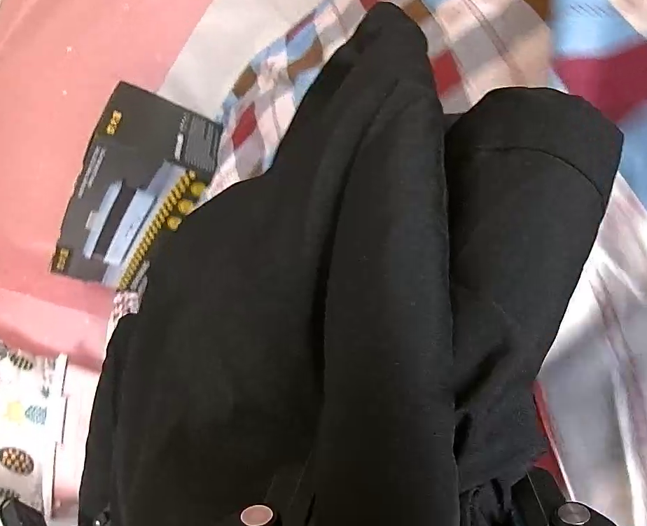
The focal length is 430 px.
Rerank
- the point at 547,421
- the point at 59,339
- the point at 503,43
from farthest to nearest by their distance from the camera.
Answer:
1. the point at 59,339
2. the point at 503,43
3. the point at 547,421

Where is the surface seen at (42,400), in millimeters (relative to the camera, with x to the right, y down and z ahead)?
(-740, 306, 895)

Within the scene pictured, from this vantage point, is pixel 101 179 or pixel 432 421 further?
pixel 101 179

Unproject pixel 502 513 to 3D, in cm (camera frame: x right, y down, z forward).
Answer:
(3.4, 5.0, 7.1)

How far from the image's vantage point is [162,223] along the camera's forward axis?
32.80 inches

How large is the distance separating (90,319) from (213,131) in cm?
99.0

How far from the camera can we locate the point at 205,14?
70.5cm

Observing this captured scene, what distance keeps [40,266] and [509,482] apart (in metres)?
1.49

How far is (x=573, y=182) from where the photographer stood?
111mm

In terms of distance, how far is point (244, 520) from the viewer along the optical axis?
0.230 feet

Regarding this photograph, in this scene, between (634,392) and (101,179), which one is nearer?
(634,392)

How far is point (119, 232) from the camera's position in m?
0.83

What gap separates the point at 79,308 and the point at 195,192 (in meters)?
0.94

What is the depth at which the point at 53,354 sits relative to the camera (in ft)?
4.14

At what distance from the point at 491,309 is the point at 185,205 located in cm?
77.6

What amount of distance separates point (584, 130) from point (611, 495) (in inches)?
5.64

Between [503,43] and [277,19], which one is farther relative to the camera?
[277,19]

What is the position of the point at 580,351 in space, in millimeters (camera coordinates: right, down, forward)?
(114, 38, 165)

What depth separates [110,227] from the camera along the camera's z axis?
80.9cm

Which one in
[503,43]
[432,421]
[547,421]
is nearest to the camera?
[432,421]

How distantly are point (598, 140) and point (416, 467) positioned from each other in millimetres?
118

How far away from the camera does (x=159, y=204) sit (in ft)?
2.58

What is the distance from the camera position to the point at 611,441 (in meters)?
0.14
